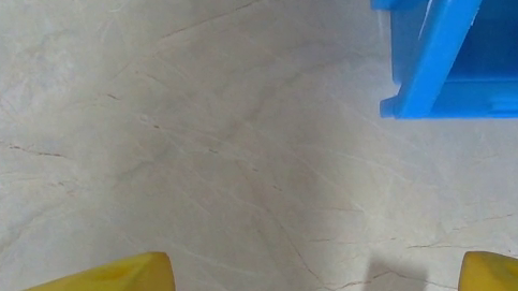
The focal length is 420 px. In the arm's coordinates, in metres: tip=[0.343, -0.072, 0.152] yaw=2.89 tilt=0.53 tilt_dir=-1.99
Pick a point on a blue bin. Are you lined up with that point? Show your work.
Blue bin: pixel (491, 20)
Where the gripper would land: (289, 199)
Error right in the image ≈ 0.112 m
Error up in the image ≈ 0.097 m
Image right, in the arm's axes = (cos(yaw), sin(yaw)) = (cos(2.89), sin(2.89)) = (-0.969, 0.249)
Image up, in the arm's axes = (-sin(yaw), cos(yaw)) = (-0.249, -0.969)
Move = error right × image right + error up × image up = 0.112 × (-0.969, 0.249) + 0.097 × (-0.249, -0.969) = (-0.133, -0.066) m
New position = tip + move = (0.343, -0.072) + (-0.133, -0.066) = (0.210, -0.138) m
Distance to move = √((-0.133)² + (-0.066)²) = 0.148 m
Lined up (within 0.02 m)? 0.148 ≥ 0.02, so no
